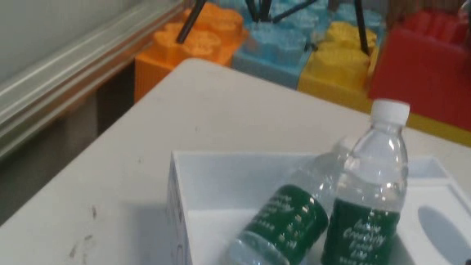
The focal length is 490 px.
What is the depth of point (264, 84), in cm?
77.7
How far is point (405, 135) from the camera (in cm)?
75.1
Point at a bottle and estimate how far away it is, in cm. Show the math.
Position in the image: (371, 187)
Endpoints: (335, 196), (400, 211)
Apparent size = √((400 − 335)² + (211 − 196)²) = 67 px
Real size ≈ 5.7 cm
Depth = focal length × real size / apparent size = 490 × 5.7 / 67 = 41.7 cm
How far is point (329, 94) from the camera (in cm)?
104.4
